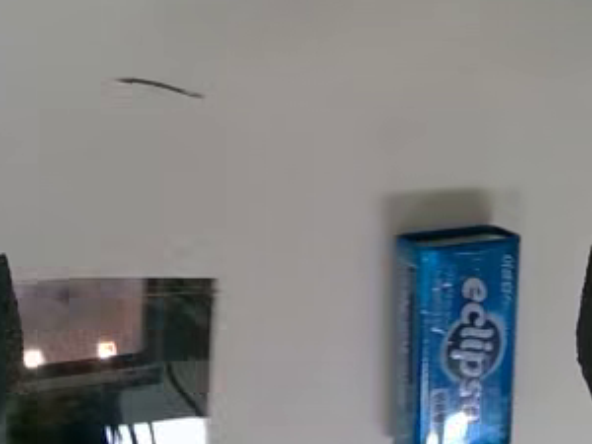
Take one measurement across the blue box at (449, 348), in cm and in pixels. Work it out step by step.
Actual size ≈ 3.9 cm
Edges: (397, 348), (514, 348)
Size in pixels = 514 - 397 = 117 px
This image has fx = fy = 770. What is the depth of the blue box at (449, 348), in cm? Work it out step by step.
Depth = focal length × actual size / size in pixels = 770 × 3.9 / 117 = 25.7 cm
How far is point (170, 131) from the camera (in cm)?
21.2
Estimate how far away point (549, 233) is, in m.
0.275
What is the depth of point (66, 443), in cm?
22.0
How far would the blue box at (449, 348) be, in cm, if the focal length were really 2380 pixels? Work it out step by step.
Depth = focal length × actual size / size in pixels = 2380 × 3.9 / 117 = 79.3 cm
